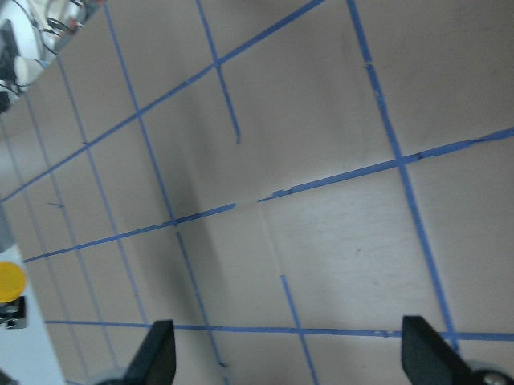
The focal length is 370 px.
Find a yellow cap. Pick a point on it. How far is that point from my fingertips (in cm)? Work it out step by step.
Where the fingertips would meet: pixel (286, 326), depth ≈ 16.0 cm
Yellow cap: pixel (11, 293), depth ≈ 39.4 cm
Forward = object depth - fingertip depth = 39.4 - 16.0 = 23.4 cm
Right of the fingertips ≈ -27.4 cm
Down from the fingertips ≈ 4.9 cm
Straight-line distance = sqrt(forward^2 + right^2 + down^2) = sqrt(23.4^2 + (-27.4)^2 + 4.9^2) = 36.4 cm
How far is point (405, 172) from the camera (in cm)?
48.3
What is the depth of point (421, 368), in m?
0.128
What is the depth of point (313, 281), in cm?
60.7
